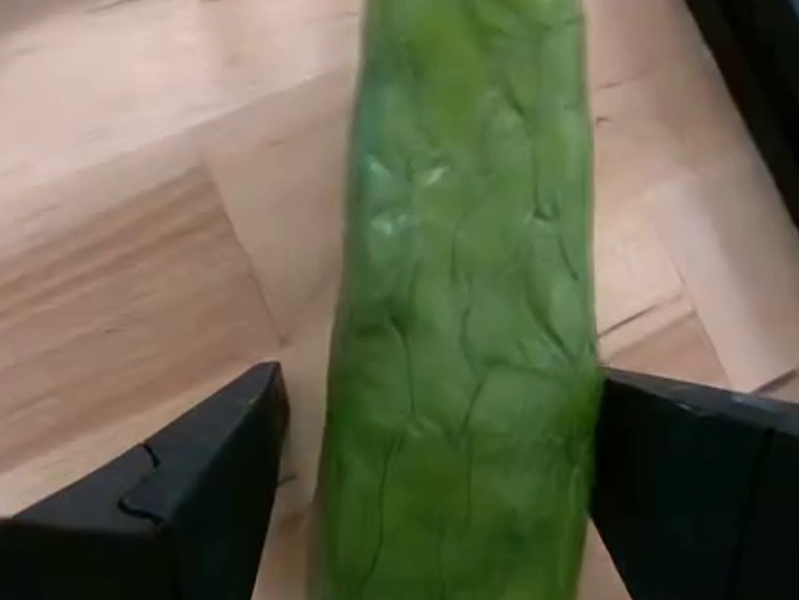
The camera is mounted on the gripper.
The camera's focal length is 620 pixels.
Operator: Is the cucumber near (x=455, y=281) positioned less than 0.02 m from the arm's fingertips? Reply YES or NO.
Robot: NO
